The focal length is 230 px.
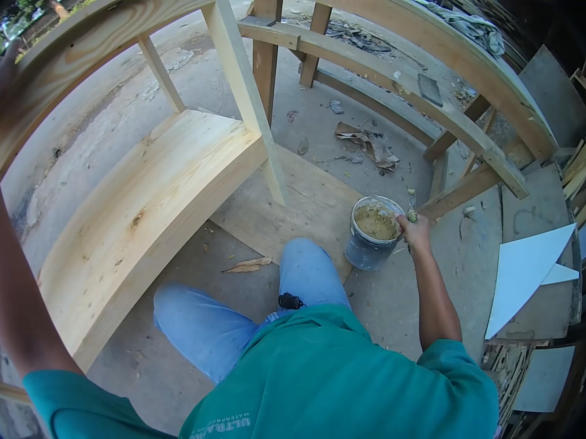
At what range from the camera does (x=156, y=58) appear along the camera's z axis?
0.464 metres

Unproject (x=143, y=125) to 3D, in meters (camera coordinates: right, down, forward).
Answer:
(-0.808, -0.519, 0.969)

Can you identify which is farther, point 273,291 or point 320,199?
point 320,199

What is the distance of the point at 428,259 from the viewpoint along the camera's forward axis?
407 millimetres

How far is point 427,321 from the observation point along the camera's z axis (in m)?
0.350

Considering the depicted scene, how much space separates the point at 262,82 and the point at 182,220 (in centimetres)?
57.9

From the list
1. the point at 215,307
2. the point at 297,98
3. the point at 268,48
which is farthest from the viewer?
the point at 297,98

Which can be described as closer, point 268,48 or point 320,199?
point 268,48

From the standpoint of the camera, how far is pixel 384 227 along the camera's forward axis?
759mm

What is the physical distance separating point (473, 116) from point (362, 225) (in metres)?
0.764

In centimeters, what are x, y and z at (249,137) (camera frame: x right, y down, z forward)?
(-9.6, -18.3, 48.0)

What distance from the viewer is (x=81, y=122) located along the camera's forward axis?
0.904 metres

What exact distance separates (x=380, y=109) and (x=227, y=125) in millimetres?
1054

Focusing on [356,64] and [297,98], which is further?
[297,98]

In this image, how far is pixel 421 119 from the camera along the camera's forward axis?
128.3 cm

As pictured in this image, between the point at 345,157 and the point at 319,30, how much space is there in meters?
0.645

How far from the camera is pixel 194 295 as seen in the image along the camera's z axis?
516 millimetres

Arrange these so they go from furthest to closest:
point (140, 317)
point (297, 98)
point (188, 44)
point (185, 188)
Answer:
point (188, 44), point (297, 98), point (140, 317), point (185, 188)

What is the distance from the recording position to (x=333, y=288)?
58.1 centimetres

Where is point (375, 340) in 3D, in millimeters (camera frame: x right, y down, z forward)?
(329, 471, 765)

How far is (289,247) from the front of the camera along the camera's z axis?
71.3cm

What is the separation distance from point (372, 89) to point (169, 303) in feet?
5.094

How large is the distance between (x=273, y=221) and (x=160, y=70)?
0.675 metres
